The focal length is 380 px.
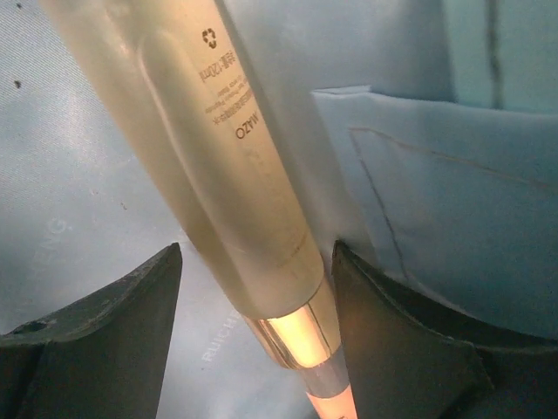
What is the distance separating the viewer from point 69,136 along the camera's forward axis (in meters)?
0.12

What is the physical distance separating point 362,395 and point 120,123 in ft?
0.34

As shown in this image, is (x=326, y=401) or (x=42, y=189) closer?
(x=42, y=189)

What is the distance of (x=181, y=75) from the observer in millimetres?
96

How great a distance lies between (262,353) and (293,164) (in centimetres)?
12.1

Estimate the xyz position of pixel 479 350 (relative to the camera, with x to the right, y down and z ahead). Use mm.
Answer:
(27, 19, 52)

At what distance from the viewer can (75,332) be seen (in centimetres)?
6.6

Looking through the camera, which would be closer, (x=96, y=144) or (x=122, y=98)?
(x=122, y=98)

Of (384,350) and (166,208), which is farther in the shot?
(166,208)

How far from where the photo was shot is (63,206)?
12.9 centimetres

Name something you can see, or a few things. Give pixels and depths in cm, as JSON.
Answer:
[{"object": "cream tube", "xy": [210, 148], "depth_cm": 10.8}]

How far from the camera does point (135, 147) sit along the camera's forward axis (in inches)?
4.52

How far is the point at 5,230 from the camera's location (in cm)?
12.1

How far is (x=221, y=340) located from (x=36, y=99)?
133 millimetres

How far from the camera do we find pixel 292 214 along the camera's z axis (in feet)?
0.43

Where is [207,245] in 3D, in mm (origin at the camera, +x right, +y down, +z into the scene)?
(-25, 13, 131)

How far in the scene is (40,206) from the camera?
125mm

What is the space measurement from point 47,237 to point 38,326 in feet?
0.23
